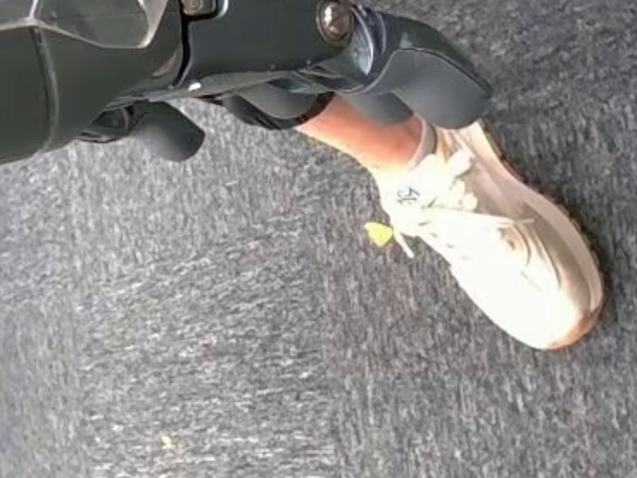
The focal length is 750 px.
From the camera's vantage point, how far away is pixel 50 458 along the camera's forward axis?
41.37 inches

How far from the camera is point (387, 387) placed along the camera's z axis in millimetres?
688

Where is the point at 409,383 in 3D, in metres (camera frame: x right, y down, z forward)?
(0.082, 0.132, 0.671)

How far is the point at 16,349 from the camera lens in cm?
112.4

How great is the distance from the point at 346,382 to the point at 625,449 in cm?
26.2

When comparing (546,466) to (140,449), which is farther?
(140,449)

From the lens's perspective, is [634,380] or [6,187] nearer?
[634,380]

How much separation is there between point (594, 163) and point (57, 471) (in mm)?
844

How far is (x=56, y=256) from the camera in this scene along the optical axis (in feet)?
3.49

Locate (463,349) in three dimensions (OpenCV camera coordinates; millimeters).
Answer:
(123, 95, 640)

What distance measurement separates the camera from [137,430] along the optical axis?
925mm

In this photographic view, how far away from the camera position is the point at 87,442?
99.6 centimetres

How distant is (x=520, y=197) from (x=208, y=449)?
0.47 meters

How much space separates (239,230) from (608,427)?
1.423ft

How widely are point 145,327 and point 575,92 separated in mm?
578

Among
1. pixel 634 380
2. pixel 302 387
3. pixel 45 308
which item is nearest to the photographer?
pixel 634 380

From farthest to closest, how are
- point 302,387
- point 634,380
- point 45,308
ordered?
point 45,308, point 302,387, point 634,380

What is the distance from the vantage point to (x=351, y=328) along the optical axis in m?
0.72

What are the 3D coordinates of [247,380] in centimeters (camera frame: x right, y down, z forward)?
(-7.8, 15.5, 80.5)

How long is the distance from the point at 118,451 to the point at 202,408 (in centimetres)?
18.3

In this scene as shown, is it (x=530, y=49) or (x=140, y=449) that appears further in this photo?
(x=140, y=449)

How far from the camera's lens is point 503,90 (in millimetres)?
629

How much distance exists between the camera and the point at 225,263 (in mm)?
838
